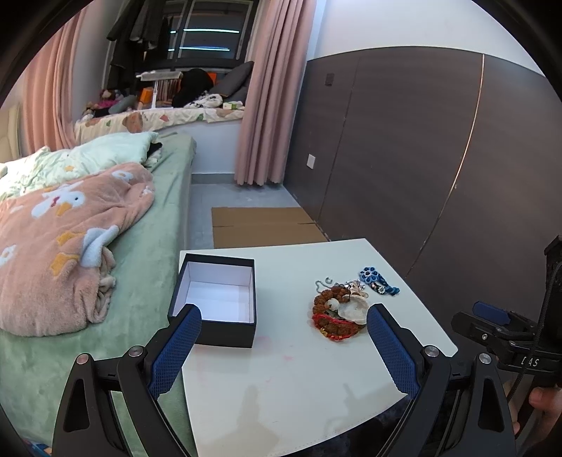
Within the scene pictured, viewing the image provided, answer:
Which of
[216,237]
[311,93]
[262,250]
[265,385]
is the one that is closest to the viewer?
[265,385]

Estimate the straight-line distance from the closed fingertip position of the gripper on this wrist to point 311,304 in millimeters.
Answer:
215

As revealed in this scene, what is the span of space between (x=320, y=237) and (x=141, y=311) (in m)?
1.145

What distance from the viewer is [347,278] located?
1.295 ft

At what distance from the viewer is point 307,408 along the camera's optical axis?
195mm

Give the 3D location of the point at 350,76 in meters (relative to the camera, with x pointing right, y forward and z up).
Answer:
(0.375, 0.898, 0.940)

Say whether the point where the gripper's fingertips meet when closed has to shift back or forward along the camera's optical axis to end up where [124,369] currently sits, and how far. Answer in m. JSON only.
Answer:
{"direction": "back", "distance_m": 0.080}

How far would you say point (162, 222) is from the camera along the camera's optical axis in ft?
1.473

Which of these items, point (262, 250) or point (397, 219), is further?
point (397, 219)

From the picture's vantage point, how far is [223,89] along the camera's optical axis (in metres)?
1.446

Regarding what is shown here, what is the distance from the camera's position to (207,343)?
23.9cm

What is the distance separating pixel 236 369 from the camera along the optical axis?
225 millimetres

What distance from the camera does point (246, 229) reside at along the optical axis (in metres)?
1.236

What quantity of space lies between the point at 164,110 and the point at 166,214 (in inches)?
51.34

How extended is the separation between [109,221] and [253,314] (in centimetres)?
35.8

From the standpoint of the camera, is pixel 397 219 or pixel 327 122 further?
pixel 327 122

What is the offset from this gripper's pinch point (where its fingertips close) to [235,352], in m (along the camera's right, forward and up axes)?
(-0.059, 0.114, -0.100)

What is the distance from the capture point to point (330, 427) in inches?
6.84

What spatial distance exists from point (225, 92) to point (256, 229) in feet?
4.061

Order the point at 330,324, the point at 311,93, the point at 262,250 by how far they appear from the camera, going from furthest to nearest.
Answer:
1. the point at 311,93
2. the point at 262,250
3. the point at 330,324

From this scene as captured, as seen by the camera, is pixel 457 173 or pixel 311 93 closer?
pixel 457 173

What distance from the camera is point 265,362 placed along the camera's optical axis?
0.240 metres

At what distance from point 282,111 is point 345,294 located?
152.9 cm

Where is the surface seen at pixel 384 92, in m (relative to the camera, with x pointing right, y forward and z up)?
(0.461, 0.722, 0.686)

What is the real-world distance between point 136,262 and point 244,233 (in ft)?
2.904

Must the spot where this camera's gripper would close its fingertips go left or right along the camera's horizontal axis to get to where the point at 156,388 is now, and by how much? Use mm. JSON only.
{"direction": "left", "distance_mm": 45}

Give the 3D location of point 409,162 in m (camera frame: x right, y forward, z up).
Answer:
(0.492, 0.696, 0.319)
